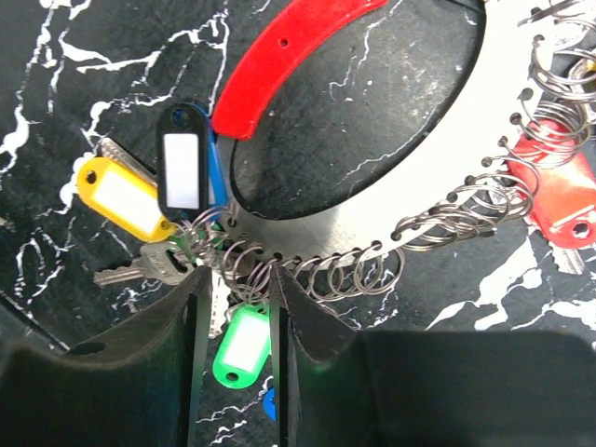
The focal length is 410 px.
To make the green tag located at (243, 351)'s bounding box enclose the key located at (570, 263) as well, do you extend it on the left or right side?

right

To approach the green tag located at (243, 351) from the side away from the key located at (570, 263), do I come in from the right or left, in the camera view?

left

